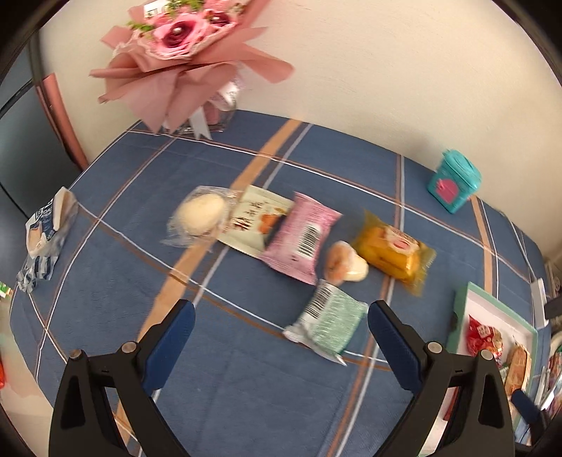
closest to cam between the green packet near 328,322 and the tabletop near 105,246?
The green packet is closer to the camera.

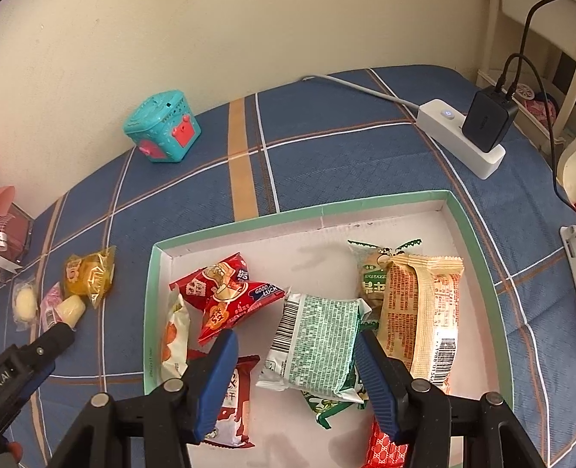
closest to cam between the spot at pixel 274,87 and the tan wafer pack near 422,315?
The tan wafer pack near 422,315 is closer to the camera.

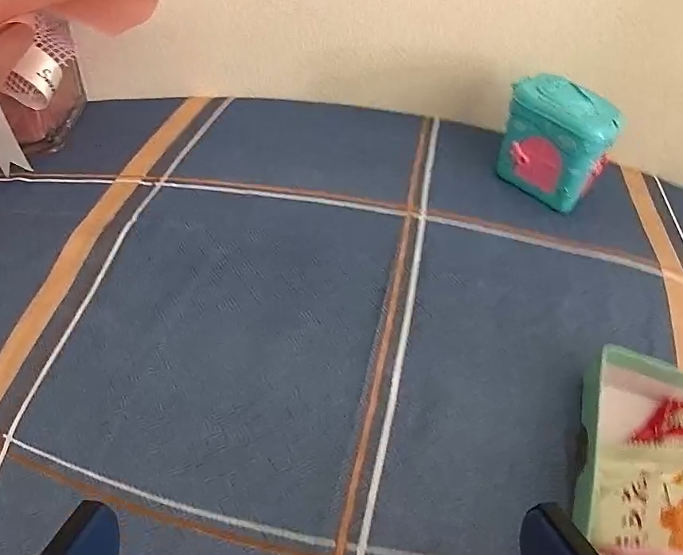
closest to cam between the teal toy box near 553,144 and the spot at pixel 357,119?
The teal toy box near 553,144 is closer to the camera.

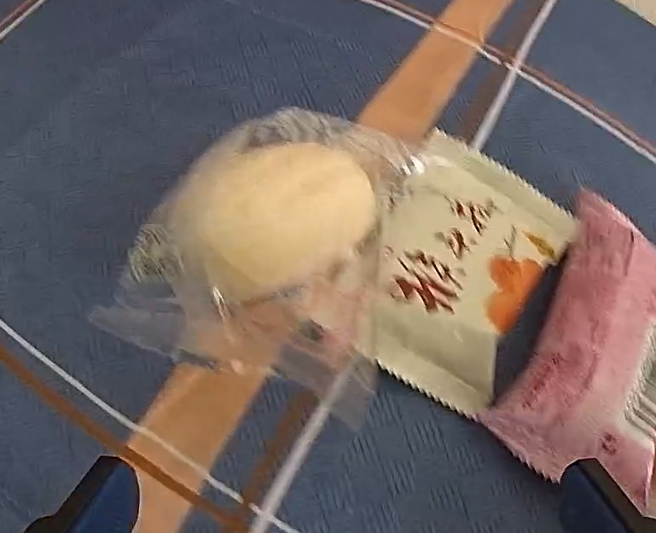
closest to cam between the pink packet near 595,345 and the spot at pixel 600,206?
The pink packet near 595,345 is closer to the camera.

